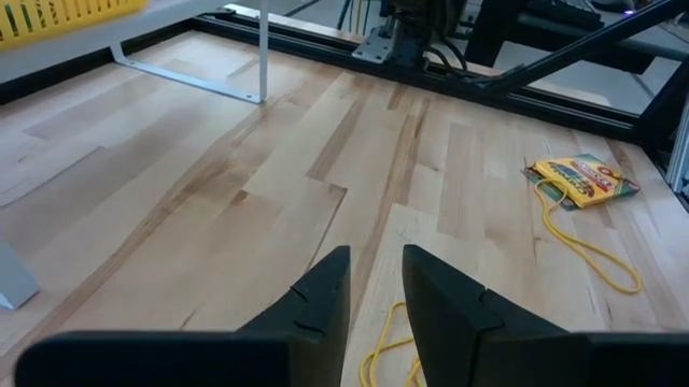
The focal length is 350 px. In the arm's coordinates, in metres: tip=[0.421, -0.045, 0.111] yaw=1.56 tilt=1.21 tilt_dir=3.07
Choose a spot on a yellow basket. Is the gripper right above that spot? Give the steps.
Yellow basket: at (34, 19)
Where the gripper would land: below the picture
Gap right in the picture: about -0.163 m
Gap up in the picture: about 0.107 m
Picture right, in the arm's axes = (cos(yaw), sin(yaw)) = (cos(1.56), sin(1.56)) = (0.011, 1.000)
Picture up, in the arm's axes = (-sin(yaw), cos(yaw)) = (-1.000, 0.011)
Move = gap right * picture right + gap up * picture up = -0.163 * (0.011, 1.000) + 0.107 * (-1.000, 0.011) = (-0.109, -0.162) m
Goal = tip + move = (0.421, -0.045) + (-0.109, -0.162) = (0.312, -0.207) m
Distance to move = sqrt((-0.109)^2 + (-0.162)^2) = 0.195 m
Lined up (within 0.02 m)? 0.195 >= 0.02, so no
